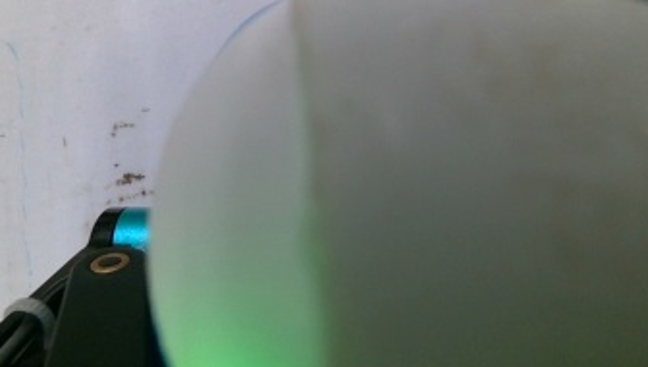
Is the spot at (x=137, y=20) less than 4 inches away from where the picture was taken?
1. No
2. Yes
1
Determine whether the spot at (x=105, y=184) is positioned at a distance of less than 5 inches from the camera.
1. No
2. Yes
1
How far is the spot at (x=24, y=132) from where the picture was taken?
1. 5.1 inches
2. 17.5 inches
3. 32.4 inches
4. 9.5 inches
4
What distance is the spot at (x=110, y=145) from the camera at?
1. 17.2 inches
2. 9.6 inches
2
How far are the spot at (x=205, y=24) and the spot at (x=182, y=89) from each other?
1. 0.4 inches
2. 0.2 inches
3. 0.9 inches
4. 1.9 inches
4
How far off is the spot at (x=41, y=259) from whoever took this picture?
1. 21.2 inches
2. 8.9 inches
3. 32.7 inches
4. 13.7 inches
2
